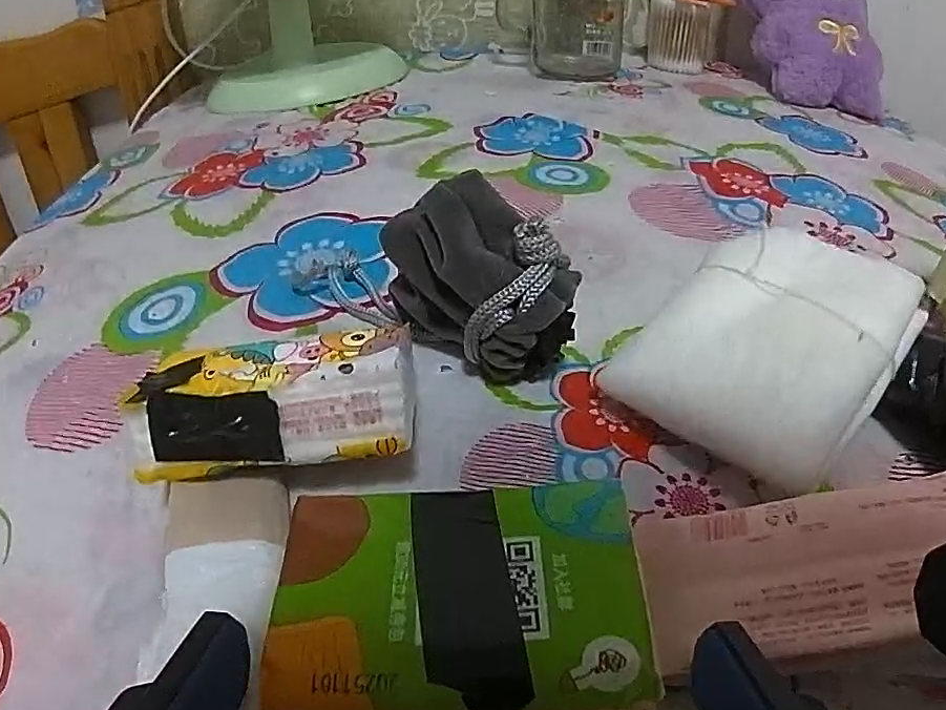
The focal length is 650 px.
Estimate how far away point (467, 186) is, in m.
0.174
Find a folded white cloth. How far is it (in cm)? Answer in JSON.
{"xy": [768, 354], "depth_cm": 15.9}
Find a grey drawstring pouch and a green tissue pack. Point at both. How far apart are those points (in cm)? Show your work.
Grey drawstring pouch: at (474, 280), depth ≈ 17.4 cm
Green tissue pack: at (463, 617), depth ≈ 11.4 cm
Difference across the image ≈ 7.6 cm
Depth difference = 17.4 - 11.4 = 6.0 cm
Straight-line distance = sqrt(difference across the image^2 + depth difference^2) = sqrt(7.6^2 + 6.0^2) = 9.7 cm
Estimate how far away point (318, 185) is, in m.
0.316
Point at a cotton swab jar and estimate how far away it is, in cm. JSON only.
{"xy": [684, 28], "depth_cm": 47.2}
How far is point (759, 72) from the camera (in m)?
0.511
